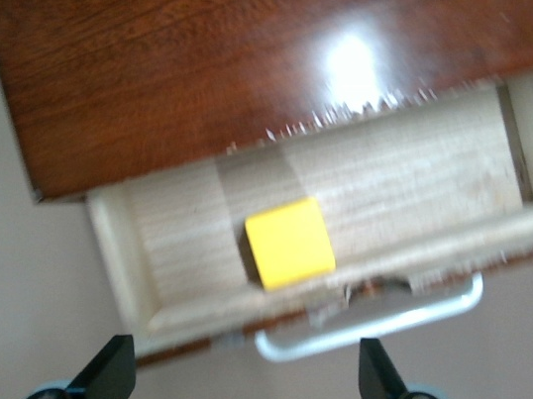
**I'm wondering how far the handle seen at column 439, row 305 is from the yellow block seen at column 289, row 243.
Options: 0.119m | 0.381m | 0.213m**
0.119m

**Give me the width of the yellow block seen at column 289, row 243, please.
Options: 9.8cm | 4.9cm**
4.9cm

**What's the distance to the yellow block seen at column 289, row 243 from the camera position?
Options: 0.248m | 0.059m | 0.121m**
0.248m

